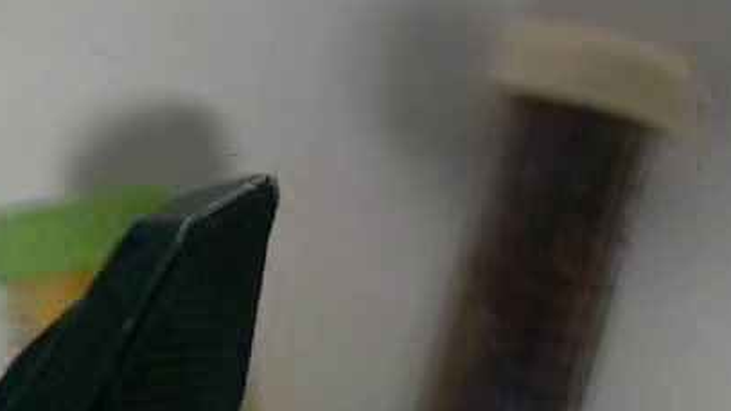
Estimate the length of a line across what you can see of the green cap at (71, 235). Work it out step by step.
Physical size ≈ 1.3 cm
Opposite edges: (66, 201), (78, 272)
Size in pixels = sqrt((78 - 66)^2 + (272 - 201)^2) = 72 px
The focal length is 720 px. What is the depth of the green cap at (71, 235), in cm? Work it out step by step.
Distance from the camera = focal length * physical size / size in pixels = 720 * 1.3 / 72 = 13.0 cm
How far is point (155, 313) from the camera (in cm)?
6.4
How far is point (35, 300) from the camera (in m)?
0.124
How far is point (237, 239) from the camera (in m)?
0.085
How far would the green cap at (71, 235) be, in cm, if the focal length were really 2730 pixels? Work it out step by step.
Distance from the camera = focal length * physical size / size in pixels = 2730 * 1.3 / 72 = 49.3 cm
